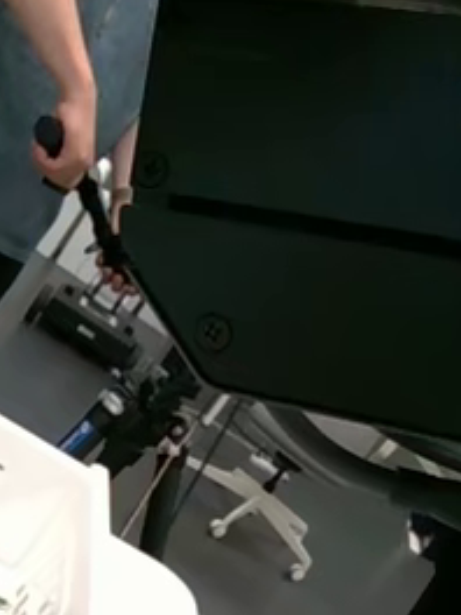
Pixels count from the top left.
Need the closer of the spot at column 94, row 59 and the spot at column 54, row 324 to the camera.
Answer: the spot at column 94, row 59
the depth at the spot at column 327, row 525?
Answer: 439 cm
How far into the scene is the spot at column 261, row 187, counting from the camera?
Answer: 12 cm
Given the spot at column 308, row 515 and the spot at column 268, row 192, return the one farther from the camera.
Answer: the spot at column 308, row 515
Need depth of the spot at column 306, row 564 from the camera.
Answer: 357 cm
